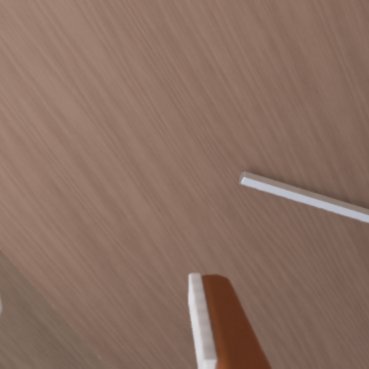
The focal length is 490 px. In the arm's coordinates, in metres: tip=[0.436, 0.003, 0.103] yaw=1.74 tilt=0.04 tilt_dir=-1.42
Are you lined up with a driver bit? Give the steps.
Driver bit: pixel (315, 200)
Where the gripper would land: (125, 97)
Offset right in the image ~ 0.087 m
Offset up in the image ~ -0.049 m
Image right, in the arm's axes = (cos(yaw), sin(yaw)) = (cos(1.74), sin(1.74)) = (-0.168, 0.986)
Image up, in the arm's axes = (-sin(yaw), cos(yaw)) = (-0.986, -0.168)
Move = offset right * image right + offset up * image up = 0.087 * (-0.168, 0.986) + (-0.049) * (-0.986, -0.168) = (0.034, 0.094) m
New position = tip + move = (0.436, 0.003) + (0.034, 0.094) = (0.470, 0.097) m
Length of the move = sqrt(0.034**2 + 0.094**2) = 0.100 m
Lined up (within 0.02 m)? 0.100 >= 0.02, so no
